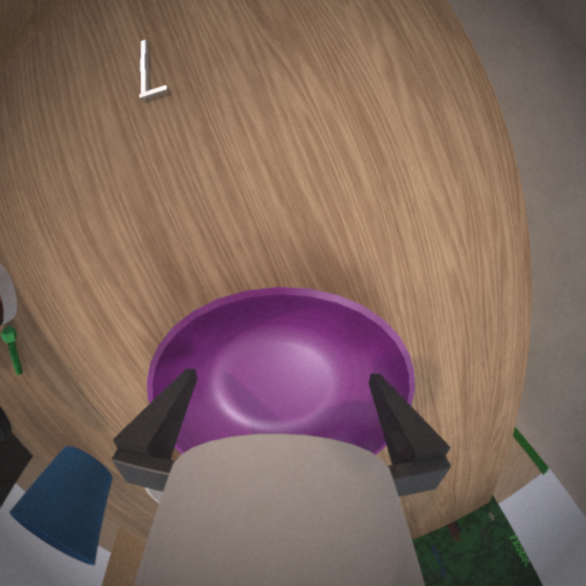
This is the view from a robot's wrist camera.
**Between the spot at x=415, y=335 and the hex key at x=144, y=75, what's the distance (centimetres)?**
around 20.8 centimeters

**is the camera less than 20 centimeters away from the spot at x=342, y=152**
yes

**For this image, is the bolt at x=9, y=338 less than 31 centimeters away from the camera?**
yes

**Can you measure the cup at x=76, y=495 to the bolt at x=9, y=338 (centimetres)?**
around 14.1 centimeters

**Where along the depth axis is the cup at x=76, y=495, counting from the camera (centimetres)?**
around 13.6 centimeters

**quick check: the spot at x=581, y=380 or the spot at x=415, y=335 closer to cam?**
the spot at x=415, y=335

